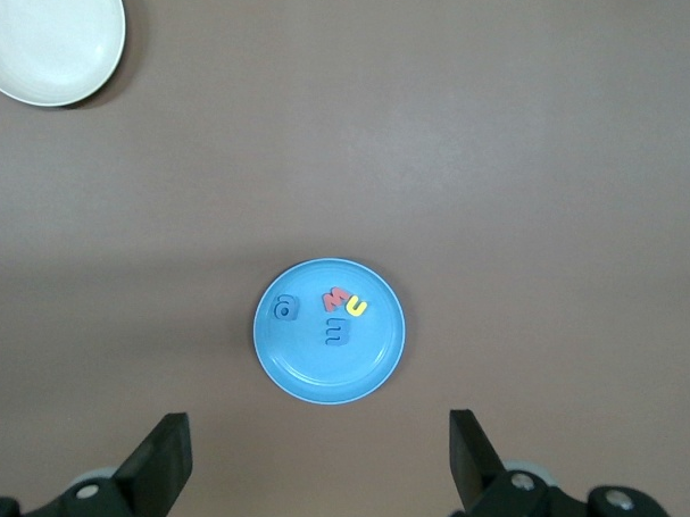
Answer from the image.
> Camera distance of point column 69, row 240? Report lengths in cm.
58.1 centimeters
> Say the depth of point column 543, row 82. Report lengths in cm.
55.2 centimeters
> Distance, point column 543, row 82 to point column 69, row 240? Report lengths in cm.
64.9 centimeters
